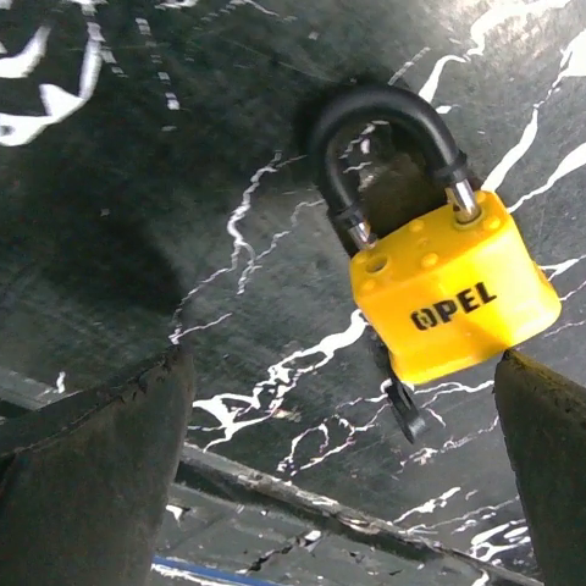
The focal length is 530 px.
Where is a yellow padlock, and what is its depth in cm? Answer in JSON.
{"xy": [455, 298], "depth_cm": 13.1}
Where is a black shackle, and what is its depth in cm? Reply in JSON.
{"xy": [369, 103], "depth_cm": 11.6}
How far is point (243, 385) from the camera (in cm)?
18.4
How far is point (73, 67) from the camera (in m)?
0.108
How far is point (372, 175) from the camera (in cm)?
13.6
